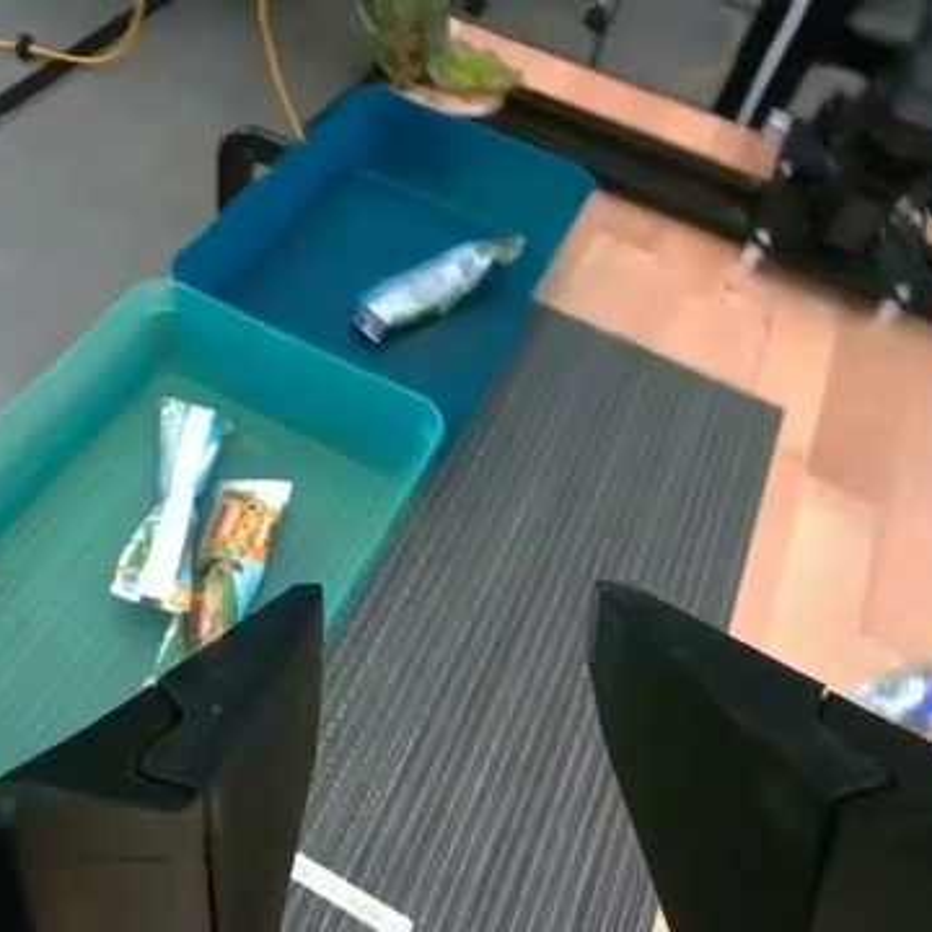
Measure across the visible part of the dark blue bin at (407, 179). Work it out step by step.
Actual size ≈ 19.5 cm
Opposite edges: (278, 165), (529, 310)
Size in pixels = √((529 - 278)² + (310 - 165)²) = 290 px
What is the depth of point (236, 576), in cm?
41.2
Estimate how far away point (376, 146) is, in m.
0.635
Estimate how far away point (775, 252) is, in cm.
64.1
